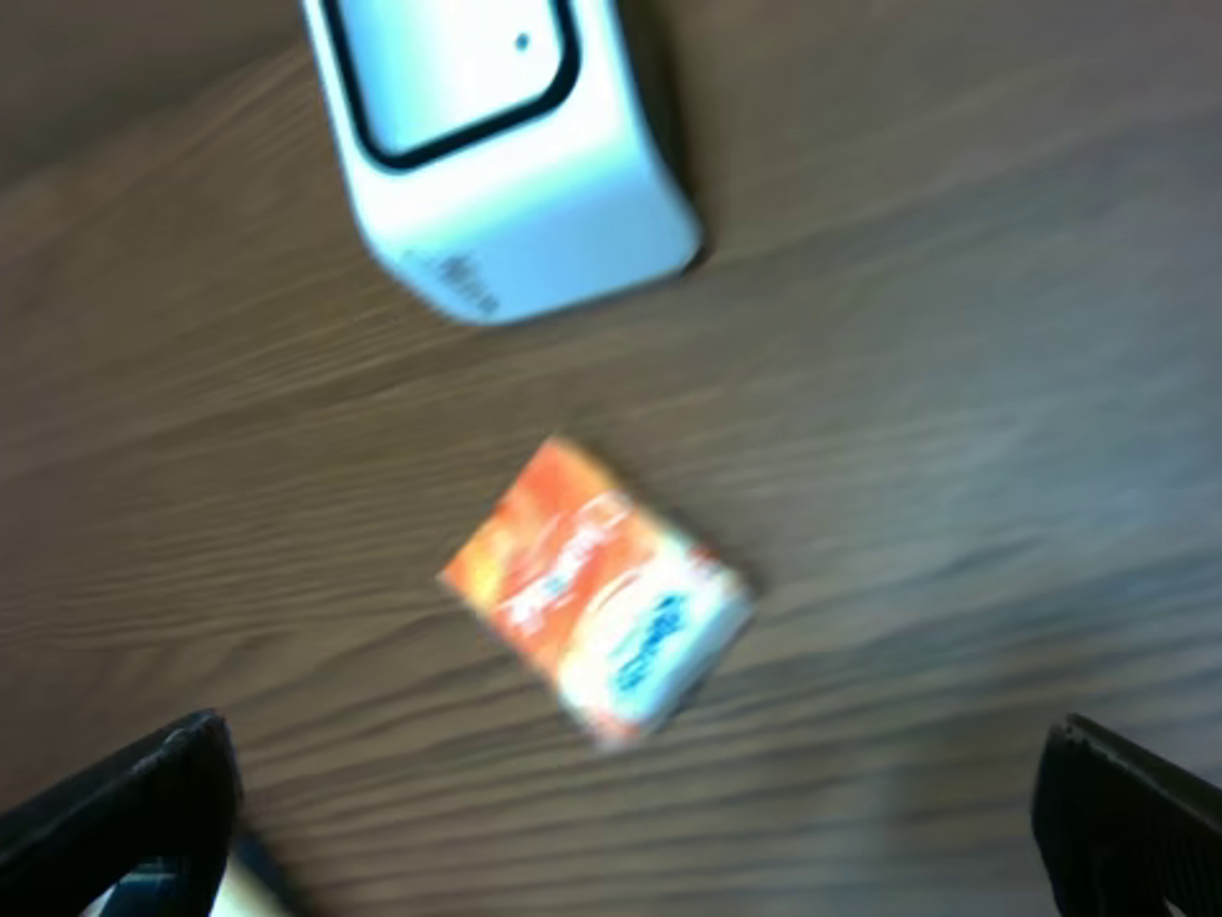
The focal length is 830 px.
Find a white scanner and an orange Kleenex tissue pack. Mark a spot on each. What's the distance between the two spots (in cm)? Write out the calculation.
White scanner: pixel (500, 115), depth ~ 21.5 cm
Orange Kleenex tissue pack: pixel (596, 587), depth ~ 21.5 cm
Gap in the image plane ~ 12.5 cm
Depth gap = 21.5 - 21.5 = 0.0 cm
Straight-line distance = sqrt(gap in the image plane**2 + depth gap**2) = sqrt(12.5**2 + 0.0**2) = 12.5 cm
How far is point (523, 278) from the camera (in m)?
0.25
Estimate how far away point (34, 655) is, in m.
0.36
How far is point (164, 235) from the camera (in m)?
0.38
